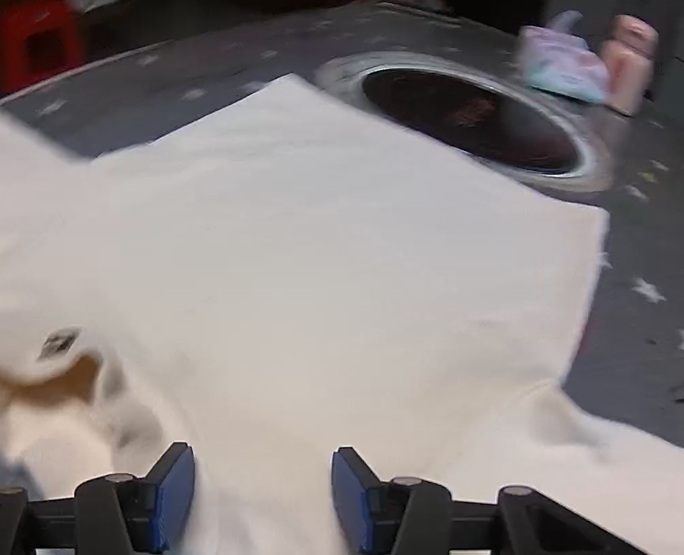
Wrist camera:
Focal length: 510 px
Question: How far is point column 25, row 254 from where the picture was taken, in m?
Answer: 0.225 metres

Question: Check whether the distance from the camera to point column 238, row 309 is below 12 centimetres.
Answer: No

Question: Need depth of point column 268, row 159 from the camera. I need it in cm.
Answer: 32.1 centimetres

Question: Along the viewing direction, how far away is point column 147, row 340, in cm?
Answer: 19.6 centimetres

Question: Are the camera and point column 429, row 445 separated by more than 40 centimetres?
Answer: No

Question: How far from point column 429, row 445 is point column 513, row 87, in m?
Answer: 0.572 metres

